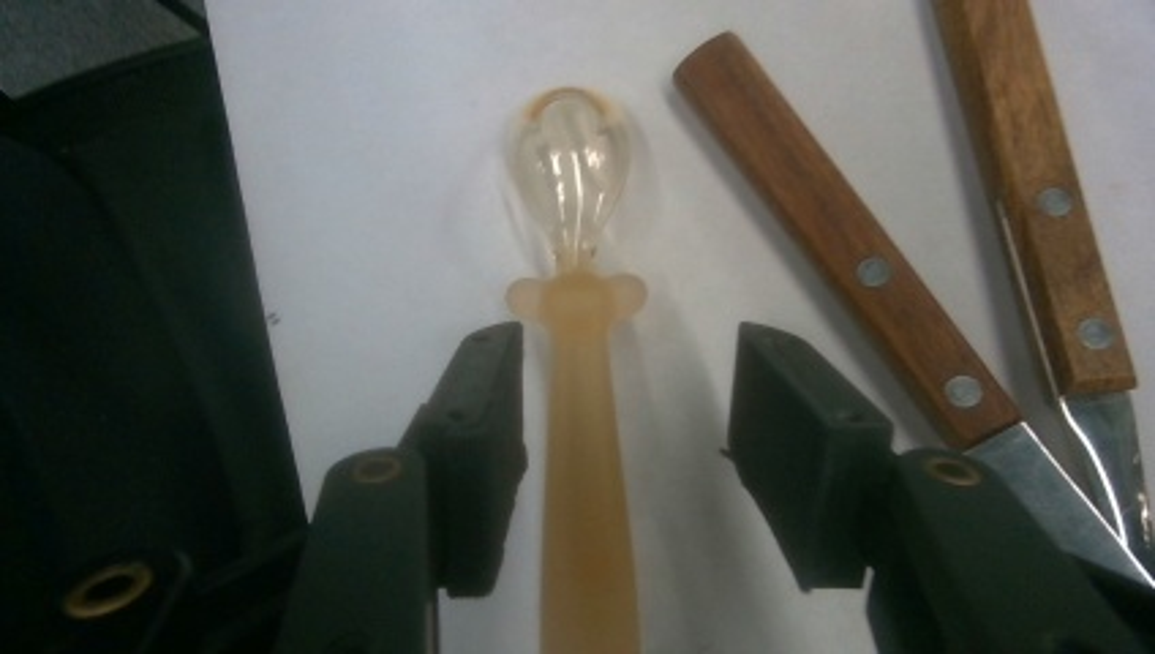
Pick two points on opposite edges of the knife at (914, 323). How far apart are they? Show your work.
True span ≈ 1.3 cm
Endpoints: (883, 348), (939, 305)
Span in the image = sqrt((939 - 883)^2 + (348 - 305)^2) = 71 px
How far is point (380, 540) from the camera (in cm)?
5.6
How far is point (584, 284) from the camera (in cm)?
12.1
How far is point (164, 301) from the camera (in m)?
0.17
